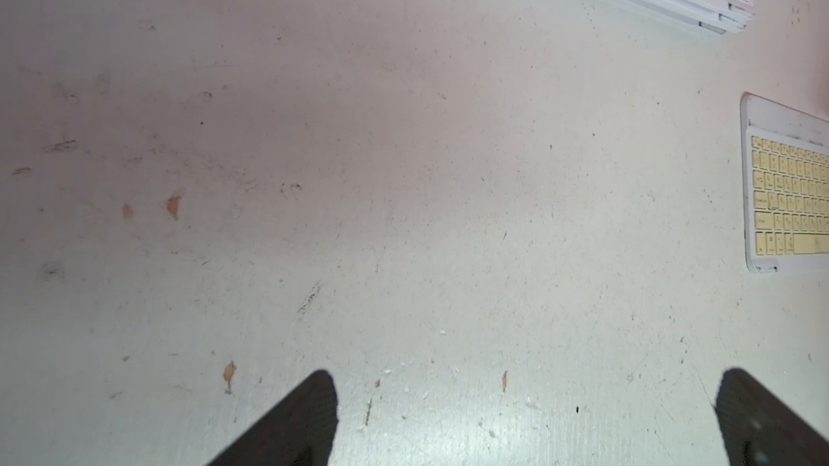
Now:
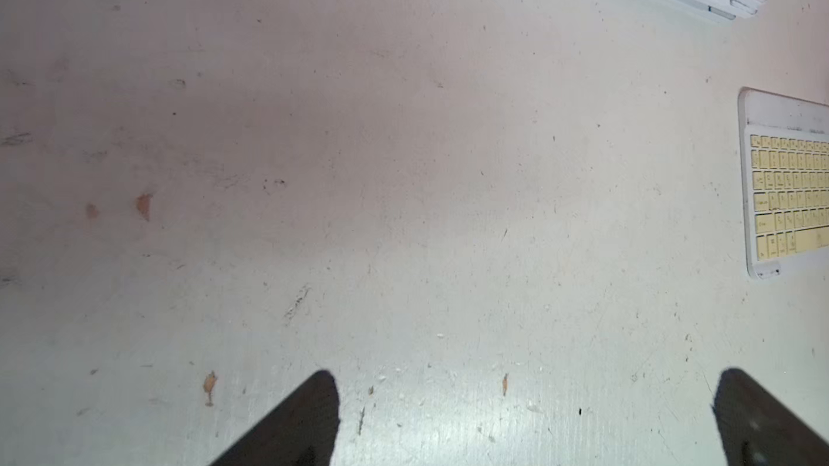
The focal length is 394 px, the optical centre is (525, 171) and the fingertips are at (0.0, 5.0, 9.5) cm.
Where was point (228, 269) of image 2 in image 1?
[247, 266]
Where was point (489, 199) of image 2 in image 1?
[489, 203]
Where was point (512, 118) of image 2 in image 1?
[511, 128]
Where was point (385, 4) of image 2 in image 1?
[393, 22]
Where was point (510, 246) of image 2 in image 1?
[509, 248]
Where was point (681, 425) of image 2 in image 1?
[677, 426]
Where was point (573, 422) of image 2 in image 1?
[570, 420]
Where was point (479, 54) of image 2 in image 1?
[480, 67]
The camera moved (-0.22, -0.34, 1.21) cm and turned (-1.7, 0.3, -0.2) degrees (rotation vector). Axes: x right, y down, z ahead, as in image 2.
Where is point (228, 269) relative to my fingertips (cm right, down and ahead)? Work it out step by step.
In image 1: (247, 266)
Lens distortion: small
Corrected for the turn = (247, 266) rotated by (1.7, -0.3, 0.2) degrees = (245, 253)
Disparity in x = 245 - 228 = 17 px
Pixels from centre = 245 - 525 = -280 px
Depth = (focal length · move right - pixels from centre · move ahead) / disparity = (394 · (-0.22) - (-280) · 1.21) / 17 = (-86.68 - (-338.8)) / 17 = 252.12 / 17 = 14.8 cm
Right of the camera ≈ -11.2 cm
Down from the camera ≈ 3.5 cm
From the fingertips = (right, down, depth) - fingertips = (-11.2, 3.5, 14.8) - (0.0, 5.0, 9.5) = (-11.2, -1.5, 5.3) cm
Between the fingers? no
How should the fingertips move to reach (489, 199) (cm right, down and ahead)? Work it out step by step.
In image 1: (489, 203)
Lens distortion: small
Corrected for the turn = (489, 203) rotated by (1.7, -0.3, 0.2) degrees = (487, 191)
Disparity in y = 191 - 199 = -8 px, too small to triangulate
Depth ≈ 20.0 cm
Right of the camera = (x - centre x) · depth / focal length = (489 - 525) · 20.0 / 394 = -1.8 cm
Down from the camera = (y - centre y) · depth / focal length = (199 - 171) · 20.0 / 394 = 1.4 cm
From the fingertips = (right, down, depth) - fingertips = (-1.8, 1.4, 20.0) - (0.0, 5.0, 9.5) = (-1.8, -3.6, 10.5) cm
Between the fingers? no
